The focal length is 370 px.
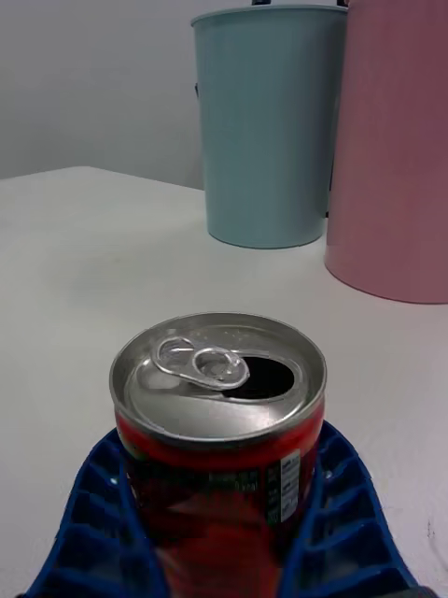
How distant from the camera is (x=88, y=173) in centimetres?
81.8

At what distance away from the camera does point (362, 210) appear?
0.984ft

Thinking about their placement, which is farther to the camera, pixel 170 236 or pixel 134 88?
pixel 134 88

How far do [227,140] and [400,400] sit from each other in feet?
0.952

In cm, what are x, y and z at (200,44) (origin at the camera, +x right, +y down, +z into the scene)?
(-1.9, -25.0, 35.1)

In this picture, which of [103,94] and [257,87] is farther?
[103,94]

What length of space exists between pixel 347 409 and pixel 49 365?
0.197m

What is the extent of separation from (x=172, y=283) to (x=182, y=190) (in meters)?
0.362

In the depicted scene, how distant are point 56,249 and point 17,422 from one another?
272mm

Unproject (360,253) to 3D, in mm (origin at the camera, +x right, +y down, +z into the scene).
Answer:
(121, -42, 316)

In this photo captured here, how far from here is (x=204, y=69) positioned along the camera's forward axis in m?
0.359

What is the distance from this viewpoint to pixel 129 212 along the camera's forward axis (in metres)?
0.558

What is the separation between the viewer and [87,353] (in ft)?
0.863

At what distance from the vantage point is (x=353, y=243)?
319 mm

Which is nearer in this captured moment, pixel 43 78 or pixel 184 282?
pixel 184 282

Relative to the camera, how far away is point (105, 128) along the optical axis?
1.443 metres

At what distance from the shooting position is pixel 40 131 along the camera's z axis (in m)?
1.276
